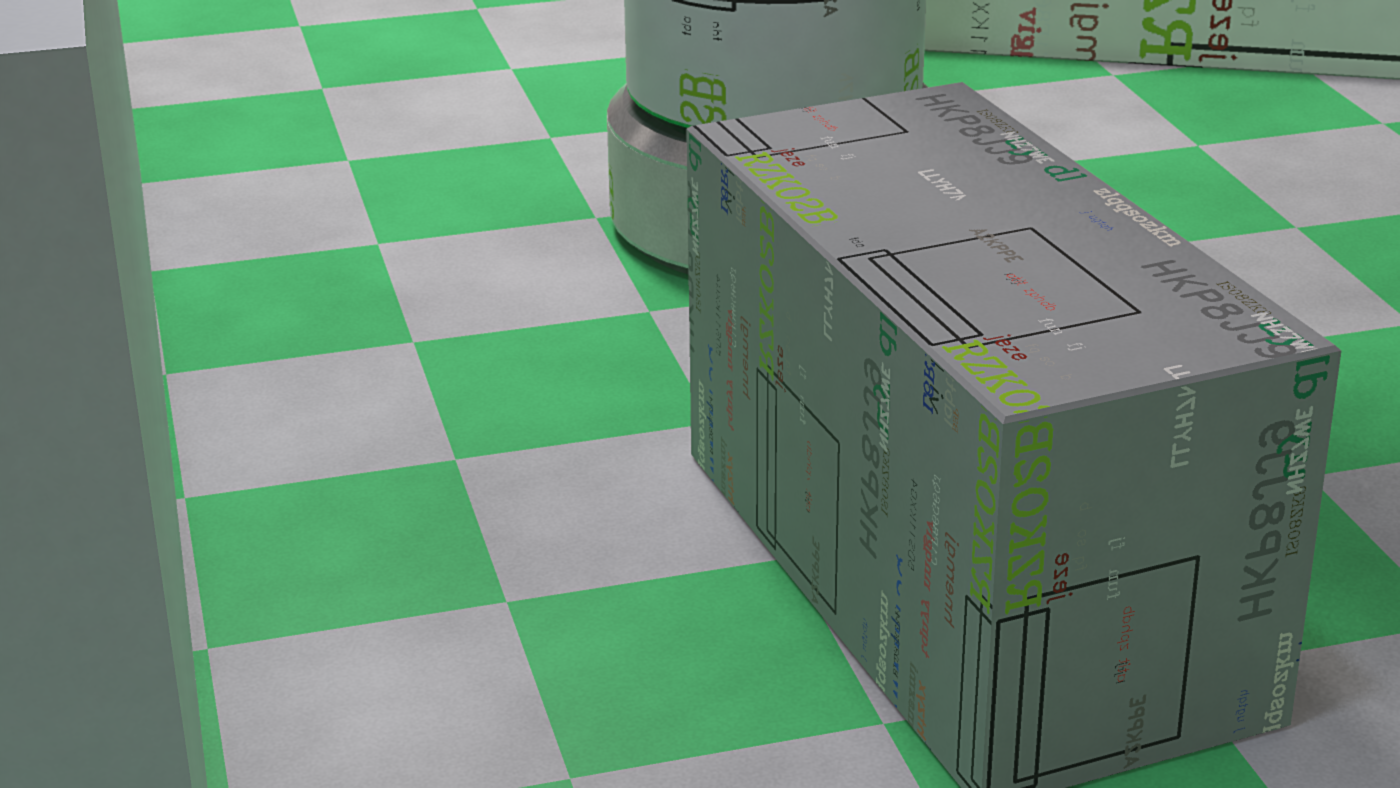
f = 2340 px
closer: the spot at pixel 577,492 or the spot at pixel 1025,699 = The spot at pixel 1025,699.
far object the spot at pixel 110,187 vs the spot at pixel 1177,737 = The spot at pixel 1177,737.
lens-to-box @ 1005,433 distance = 358 mm.
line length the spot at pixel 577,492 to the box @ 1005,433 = 149 mm.
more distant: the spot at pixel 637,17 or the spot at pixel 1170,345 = The spot at pixel 637,17.
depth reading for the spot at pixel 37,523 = 257 mm.
